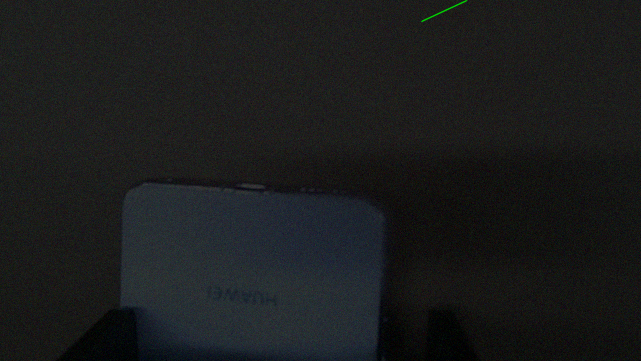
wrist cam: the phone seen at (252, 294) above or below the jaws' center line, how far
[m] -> 0.019 up
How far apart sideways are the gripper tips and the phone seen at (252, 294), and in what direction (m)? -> 0.008 to the left
